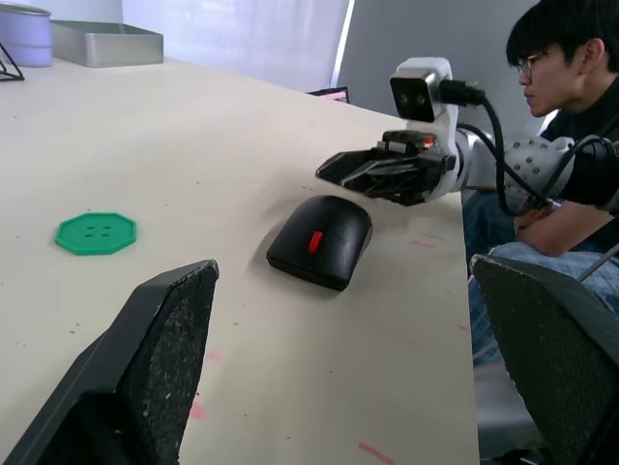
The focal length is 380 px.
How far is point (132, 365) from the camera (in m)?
0.06
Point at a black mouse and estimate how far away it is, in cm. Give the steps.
Location: (319, 246)
Endpoints: (286, 222), (359, 256)
Span in pixels = √((359 - 286)² + (256 - 222)²) = 81 px
Actual span ≈ 5.6 cm
Depth = focal length · actual span / span in pixels = 380 · 5.6 / 81 = 26.3 cm
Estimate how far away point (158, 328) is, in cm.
6.6
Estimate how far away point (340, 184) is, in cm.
29.9
